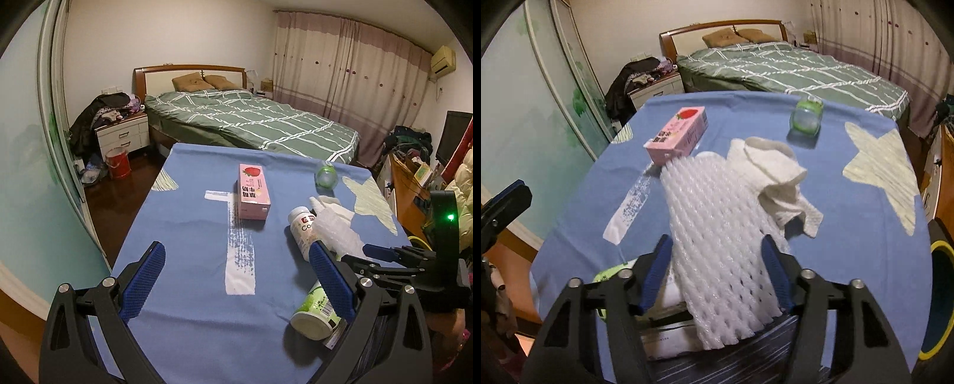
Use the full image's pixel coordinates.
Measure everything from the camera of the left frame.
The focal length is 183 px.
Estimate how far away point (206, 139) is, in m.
1.194
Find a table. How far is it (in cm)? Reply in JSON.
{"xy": [192, 236], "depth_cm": 26.9}
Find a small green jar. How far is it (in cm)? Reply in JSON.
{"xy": [326, 175], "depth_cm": 39.8}
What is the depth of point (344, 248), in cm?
19.2
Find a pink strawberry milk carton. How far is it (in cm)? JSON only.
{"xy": [253, 192], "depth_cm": 31.0}
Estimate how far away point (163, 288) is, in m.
0.197
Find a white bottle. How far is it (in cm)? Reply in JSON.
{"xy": [303, 229], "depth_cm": 25.2}
